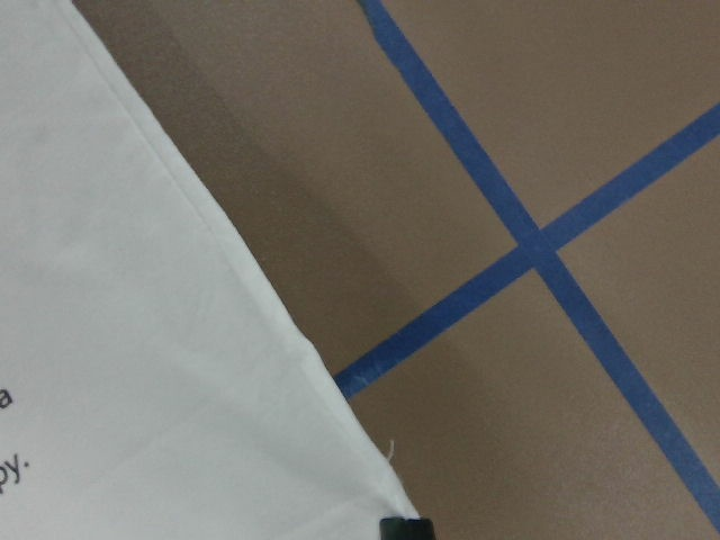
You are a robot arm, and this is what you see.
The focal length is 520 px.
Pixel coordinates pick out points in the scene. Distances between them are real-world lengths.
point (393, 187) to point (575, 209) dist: 7 cm
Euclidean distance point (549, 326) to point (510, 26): 12 cm
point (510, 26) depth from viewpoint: 20 cm
